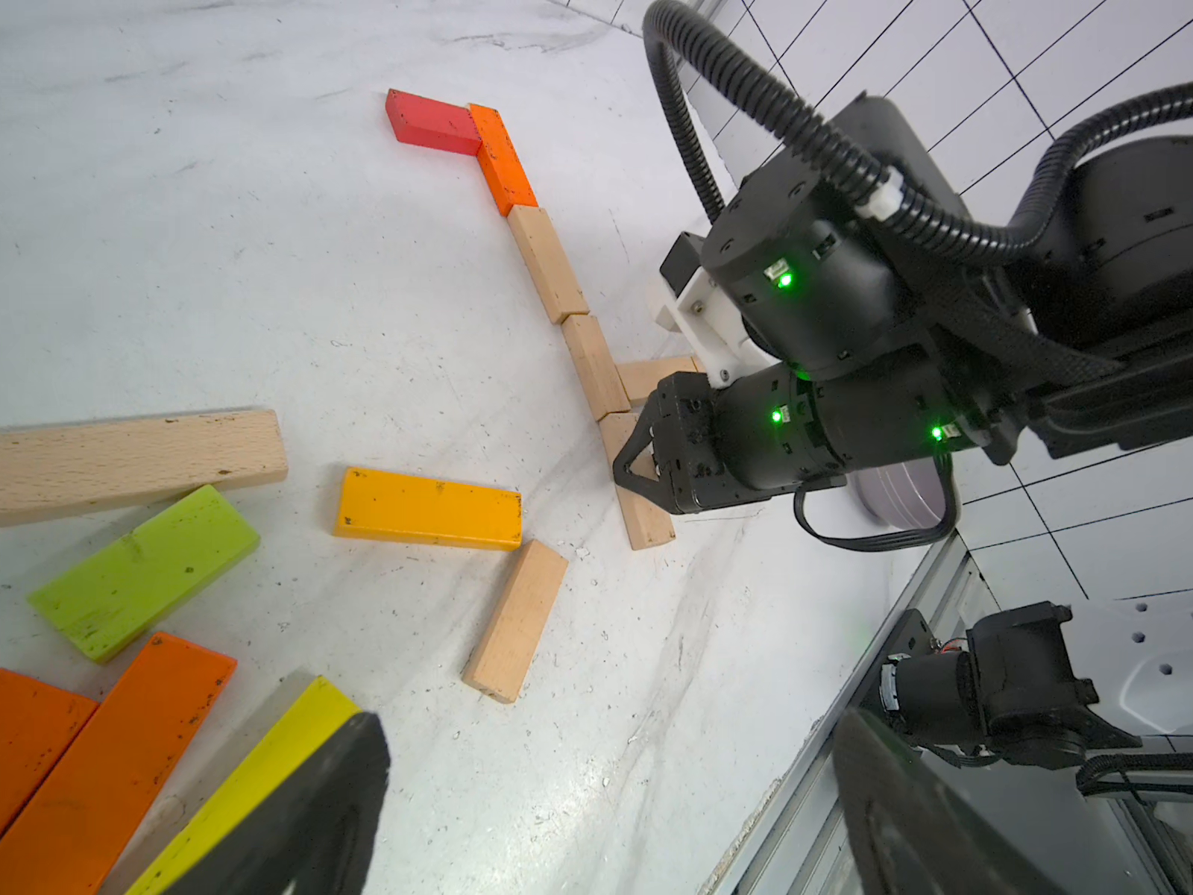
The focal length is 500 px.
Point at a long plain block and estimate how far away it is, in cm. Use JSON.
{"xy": [63, 470], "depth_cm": 18.2}
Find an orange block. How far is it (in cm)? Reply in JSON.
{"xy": [59, 849], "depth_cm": 15.0}
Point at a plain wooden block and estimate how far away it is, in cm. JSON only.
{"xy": [501, 660], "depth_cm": 24.5}
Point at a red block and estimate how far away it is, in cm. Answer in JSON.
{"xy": [436, 125], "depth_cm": 35.7}
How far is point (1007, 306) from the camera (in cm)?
15.1
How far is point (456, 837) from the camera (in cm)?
21.9
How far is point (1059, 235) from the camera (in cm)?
15.1
